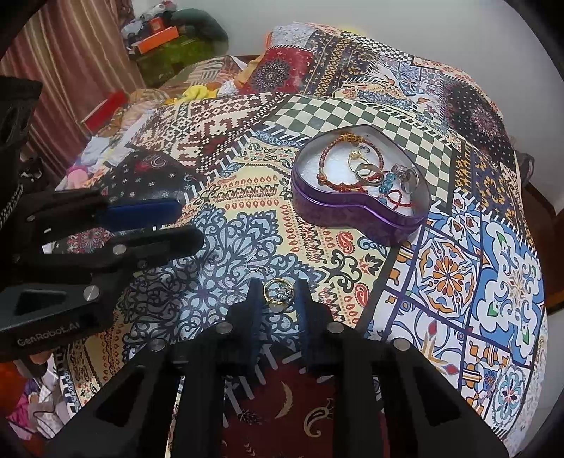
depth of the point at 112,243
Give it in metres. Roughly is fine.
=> The distance between the lens and the point at 112,243 is 0.08 m.
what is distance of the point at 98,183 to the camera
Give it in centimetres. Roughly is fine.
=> In this image, the depth of the point at 98,183 is roughly 20 cm.
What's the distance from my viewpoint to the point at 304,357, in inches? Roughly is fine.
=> Seen from the camera, the point at 304,357 lies at a depth of 3 in.
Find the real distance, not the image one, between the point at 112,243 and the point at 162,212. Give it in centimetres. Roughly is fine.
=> The point at 162,212 lies at a distance from the point at 112,243 of about 4 cm.
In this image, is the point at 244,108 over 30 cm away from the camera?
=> No.
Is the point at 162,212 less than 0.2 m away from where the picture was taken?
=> Yes.
